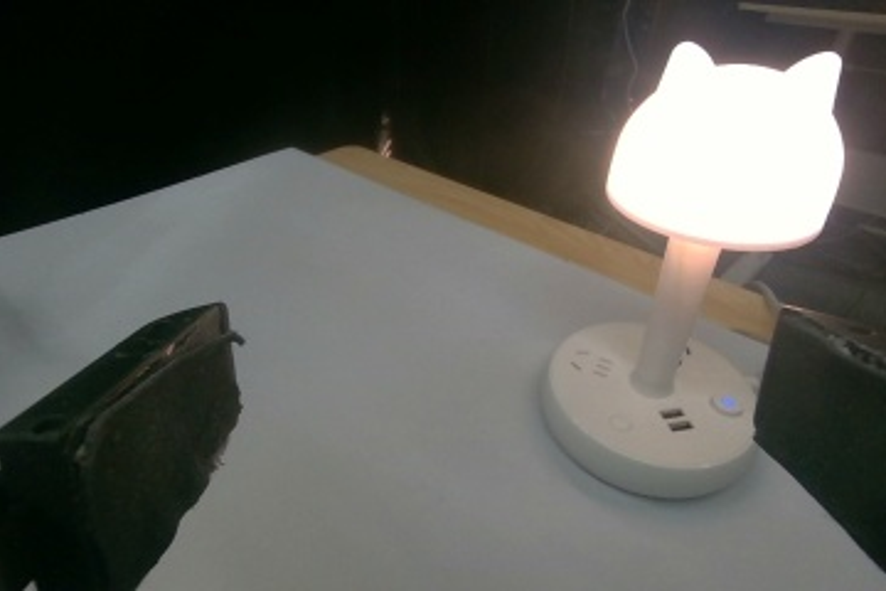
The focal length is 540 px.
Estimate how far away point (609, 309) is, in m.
0.41
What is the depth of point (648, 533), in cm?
26.1
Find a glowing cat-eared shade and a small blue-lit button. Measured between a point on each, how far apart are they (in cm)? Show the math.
Glowing cat-eared shade: pixel (729, 151), depth ≈ 20.0 cm
Small blue-lit button: pixel (729, 407), depth ≈ 28.5 cm
Gap in the image plane ≈ 12.3 cm
Depth gap = 28.5 - 20.0 = 8.5 cm
Total distance = √(gap in the image plane² + depth gap²) = √(12.3² + 8.5²) = 15.0 cm
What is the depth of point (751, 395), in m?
0.30
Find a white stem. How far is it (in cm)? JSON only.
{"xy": [687, 264], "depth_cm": 24.3}
